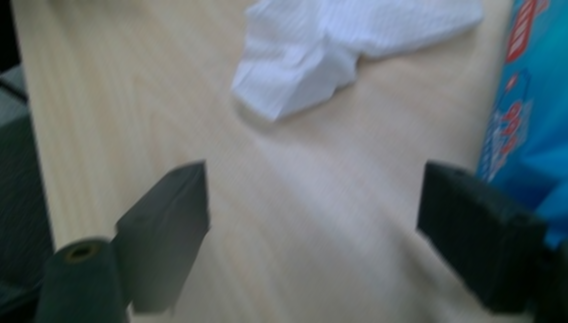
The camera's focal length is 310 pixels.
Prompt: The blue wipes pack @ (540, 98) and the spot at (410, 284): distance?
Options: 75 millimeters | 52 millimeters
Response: 75 millimeters

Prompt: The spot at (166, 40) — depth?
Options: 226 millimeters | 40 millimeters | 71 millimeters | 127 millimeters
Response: 226 millimeters

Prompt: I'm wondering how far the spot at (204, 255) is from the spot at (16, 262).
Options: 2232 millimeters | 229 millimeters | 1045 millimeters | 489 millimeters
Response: 229 millimeters

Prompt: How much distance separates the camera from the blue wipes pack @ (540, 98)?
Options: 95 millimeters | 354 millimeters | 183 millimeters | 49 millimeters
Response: 95 millimeters

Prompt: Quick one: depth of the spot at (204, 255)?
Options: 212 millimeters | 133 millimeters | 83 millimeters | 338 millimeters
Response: 133 millimeters

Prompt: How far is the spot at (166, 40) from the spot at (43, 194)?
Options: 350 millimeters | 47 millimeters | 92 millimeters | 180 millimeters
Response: 180 millimeters

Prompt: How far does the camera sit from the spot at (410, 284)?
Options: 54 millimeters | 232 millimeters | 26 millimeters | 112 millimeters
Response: 112 millimeters

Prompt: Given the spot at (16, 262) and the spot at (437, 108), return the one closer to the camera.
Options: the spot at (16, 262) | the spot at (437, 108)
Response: the spot at (437, 108)

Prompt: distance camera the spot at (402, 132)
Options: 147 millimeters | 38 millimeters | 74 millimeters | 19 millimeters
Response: 147 millimeters

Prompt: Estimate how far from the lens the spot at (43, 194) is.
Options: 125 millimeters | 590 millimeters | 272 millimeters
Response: 272 millimeters

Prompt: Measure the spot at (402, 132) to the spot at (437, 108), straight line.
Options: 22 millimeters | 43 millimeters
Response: 22 millimeters

